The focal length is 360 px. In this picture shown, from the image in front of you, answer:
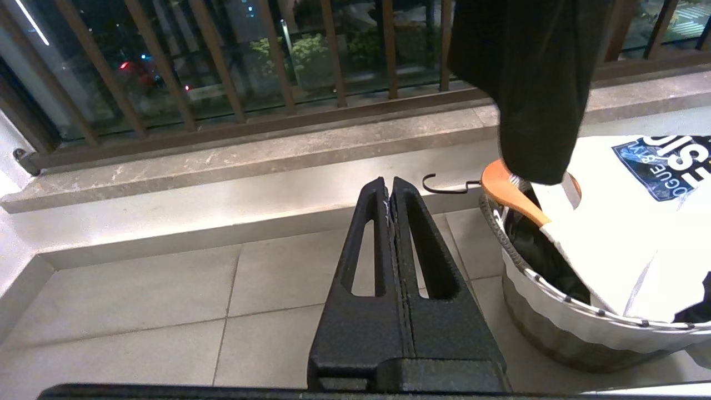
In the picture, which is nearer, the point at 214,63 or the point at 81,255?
the point at 214,63

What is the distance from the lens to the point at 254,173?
85.7cm

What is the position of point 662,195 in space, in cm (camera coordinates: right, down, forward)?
(45.1, -0.8, 54.3)

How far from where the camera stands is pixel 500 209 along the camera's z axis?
58.7 centimetres

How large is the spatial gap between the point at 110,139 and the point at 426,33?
0.796 m

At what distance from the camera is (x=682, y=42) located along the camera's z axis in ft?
2.918

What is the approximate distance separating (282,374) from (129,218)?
57.7 centimetres

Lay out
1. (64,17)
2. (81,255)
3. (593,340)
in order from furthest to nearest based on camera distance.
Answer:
1. (81,255)
2. (64,17)
3. (593,340)

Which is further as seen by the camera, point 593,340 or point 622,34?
point 622,34

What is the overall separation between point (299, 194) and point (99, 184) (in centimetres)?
46.9

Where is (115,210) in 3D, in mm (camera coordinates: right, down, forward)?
(-625, 24, 921)

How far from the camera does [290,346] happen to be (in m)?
0.783

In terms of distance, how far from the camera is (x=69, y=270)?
1.025 meters

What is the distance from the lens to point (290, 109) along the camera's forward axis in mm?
874

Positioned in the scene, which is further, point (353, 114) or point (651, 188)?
point (353, 114)

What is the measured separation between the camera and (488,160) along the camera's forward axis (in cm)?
93.2

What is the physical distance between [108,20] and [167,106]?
19.7cm

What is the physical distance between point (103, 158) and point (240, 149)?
345mm

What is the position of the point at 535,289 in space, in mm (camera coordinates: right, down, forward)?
(242, 122, 501)

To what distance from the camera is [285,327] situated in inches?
32.15

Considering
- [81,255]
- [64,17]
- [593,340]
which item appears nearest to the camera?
[593,340]

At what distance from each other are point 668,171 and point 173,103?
98.2 cm

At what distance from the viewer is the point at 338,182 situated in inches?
36.51
